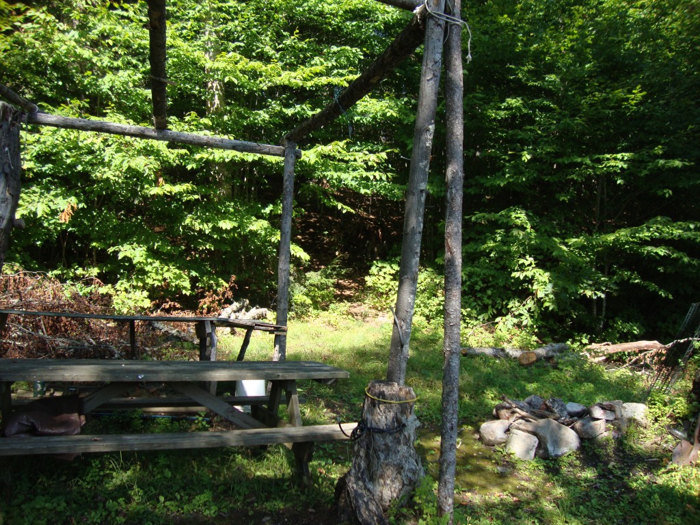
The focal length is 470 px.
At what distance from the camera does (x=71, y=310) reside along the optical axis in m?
6.30

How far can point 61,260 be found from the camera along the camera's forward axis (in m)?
8.95

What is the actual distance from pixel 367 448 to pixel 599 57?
9841mm

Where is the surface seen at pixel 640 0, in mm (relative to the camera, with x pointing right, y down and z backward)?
(6393, -5762, -10336)

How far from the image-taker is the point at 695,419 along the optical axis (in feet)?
15.8

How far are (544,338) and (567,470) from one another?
5.57m

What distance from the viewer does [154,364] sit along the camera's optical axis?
353 cm

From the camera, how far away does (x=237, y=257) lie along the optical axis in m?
9.96

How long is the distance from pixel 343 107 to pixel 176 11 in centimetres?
681

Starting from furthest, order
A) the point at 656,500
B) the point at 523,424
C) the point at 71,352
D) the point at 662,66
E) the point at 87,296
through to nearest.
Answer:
the point at 662,66, the point at 87,296, the point at 71,352, the point at 523,424, the point at 656,500

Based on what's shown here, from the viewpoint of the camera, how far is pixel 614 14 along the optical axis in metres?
10.1

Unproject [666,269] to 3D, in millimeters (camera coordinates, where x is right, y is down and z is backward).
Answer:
(5827, 132, -8648)

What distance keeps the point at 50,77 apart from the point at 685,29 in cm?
1167

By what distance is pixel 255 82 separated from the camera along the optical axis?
27.9ft

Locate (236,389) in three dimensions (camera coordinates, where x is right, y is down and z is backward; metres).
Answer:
(-1.19, 1.34, -4.93)

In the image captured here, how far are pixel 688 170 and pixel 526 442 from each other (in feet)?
22.5

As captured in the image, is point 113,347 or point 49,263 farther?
point 49,263

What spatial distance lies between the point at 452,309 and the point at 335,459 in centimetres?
203

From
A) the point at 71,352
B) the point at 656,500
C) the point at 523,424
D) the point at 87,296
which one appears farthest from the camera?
the point at 87,296

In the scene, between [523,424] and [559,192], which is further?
[559,192]

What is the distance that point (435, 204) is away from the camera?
12.2 metres

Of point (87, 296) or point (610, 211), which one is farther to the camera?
point (610, 211)

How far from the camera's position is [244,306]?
9445 mm
